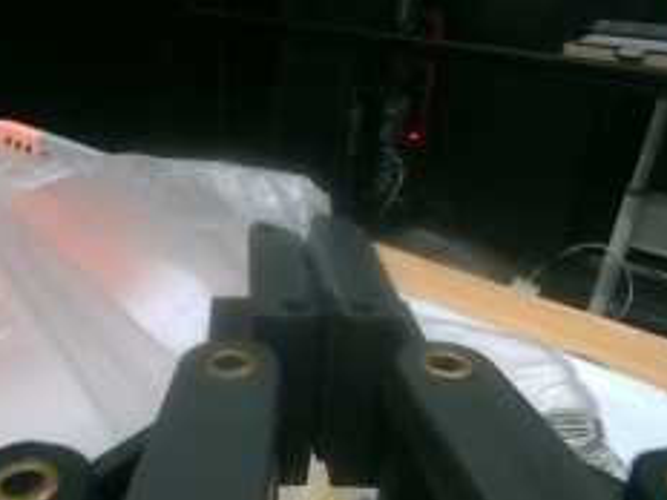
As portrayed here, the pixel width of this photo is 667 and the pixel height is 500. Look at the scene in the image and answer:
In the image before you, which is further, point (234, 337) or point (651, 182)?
point (651, 182)

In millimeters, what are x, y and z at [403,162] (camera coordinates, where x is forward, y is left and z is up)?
(2111, -226, 290)

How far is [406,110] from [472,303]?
1.675 m

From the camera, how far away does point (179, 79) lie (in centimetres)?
145.7

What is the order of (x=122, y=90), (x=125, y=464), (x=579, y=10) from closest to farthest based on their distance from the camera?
(x=125, y=464) → (x=122, y=90) → (x=579, y=10)

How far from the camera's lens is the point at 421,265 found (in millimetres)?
527

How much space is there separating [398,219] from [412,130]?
0.295m

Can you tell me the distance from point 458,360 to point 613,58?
1150mm

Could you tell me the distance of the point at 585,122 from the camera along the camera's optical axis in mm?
1666

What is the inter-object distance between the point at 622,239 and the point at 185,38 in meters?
1.149

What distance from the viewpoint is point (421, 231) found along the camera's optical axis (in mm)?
2047

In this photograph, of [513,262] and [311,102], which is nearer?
[311,102]

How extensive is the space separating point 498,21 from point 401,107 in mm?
376

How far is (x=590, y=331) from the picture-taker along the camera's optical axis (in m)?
0.461

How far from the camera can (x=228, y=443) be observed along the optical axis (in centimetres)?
5.8

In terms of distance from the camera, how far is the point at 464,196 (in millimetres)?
2045

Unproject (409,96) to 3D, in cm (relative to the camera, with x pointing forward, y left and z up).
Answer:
(206.4, -24.0, 49.7)

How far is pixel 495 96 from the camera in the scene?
1869mm

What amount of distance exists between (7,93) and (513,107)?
4.353 feet

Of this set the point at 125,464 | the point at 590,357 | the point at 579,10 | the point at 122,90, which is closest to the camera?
the point at 125,464

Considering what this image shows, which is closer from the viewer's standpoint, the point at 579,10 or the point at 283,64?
the point at 283,64

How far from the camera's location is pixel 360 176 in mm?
2042

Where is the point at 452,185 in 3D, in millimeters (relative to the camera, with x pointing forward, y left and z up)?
(2067, -375, 208)
